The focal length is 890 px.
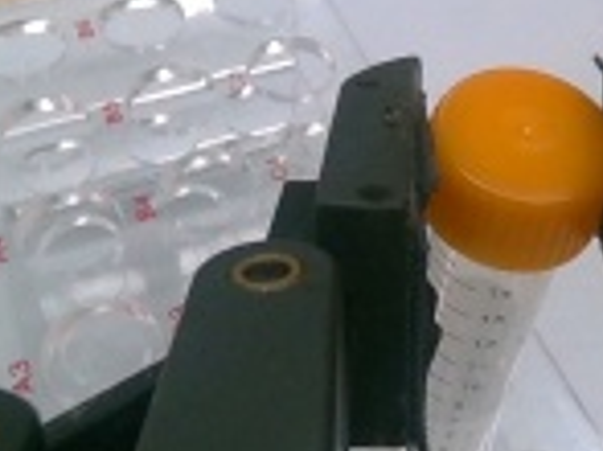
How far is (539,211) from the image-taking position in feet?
0.265

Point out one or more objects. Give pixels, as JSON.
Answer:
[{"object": "clear plastic well rack", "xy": [145, 125]}, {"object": "clear graduated tube", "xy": [518, 170]}]

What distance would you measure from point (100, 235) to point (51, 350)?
0.86 inches

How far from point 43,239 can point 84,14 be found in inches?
2.21

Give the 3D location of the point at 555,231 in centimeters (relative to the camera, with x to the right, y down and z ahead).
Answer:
(2.4, 0.1, 8.2)

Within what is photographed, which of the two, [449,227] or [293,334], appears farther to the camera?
[449,227]

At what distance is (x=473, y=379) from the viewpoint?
0.103m

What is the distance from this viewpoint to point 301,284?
0.219 ft

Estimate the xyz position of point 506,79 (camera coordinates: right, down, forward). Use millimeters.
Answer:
(21, -14, 87)

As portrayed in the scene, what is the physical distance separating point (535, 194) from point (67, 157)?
10.8 cm

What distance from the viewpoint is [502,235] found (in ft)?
0.272

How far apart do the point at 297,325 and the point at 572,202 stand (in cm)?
3.3

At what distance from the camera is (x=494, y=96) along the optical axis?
0.281 ft

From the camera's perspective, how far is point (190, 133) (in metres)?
0.170

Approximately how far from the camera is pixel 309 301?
0.065 m

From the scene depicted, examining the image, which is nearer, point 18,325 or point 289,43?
point 18,325

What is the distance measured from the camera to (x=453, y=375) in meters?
0.104
